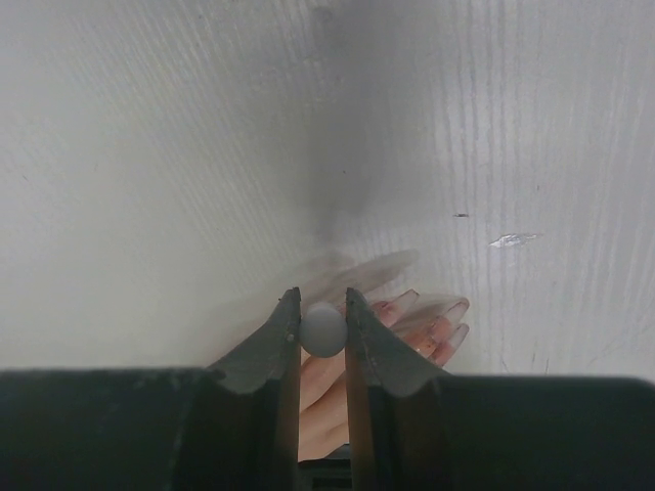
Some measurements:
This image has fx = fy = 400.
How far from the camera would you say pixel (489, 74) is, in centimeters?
around 12 cm
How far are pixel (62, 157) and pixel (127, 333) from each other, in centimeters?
around 11 cm
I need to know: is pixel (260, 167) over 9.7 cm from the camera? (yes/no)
yes
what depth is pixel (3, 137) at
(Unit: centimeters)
around 16 cm
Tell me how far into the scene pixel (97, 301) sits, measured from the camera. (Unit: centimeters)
around 21 cm
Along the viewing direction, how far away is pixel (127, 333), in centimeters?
around 23 cm
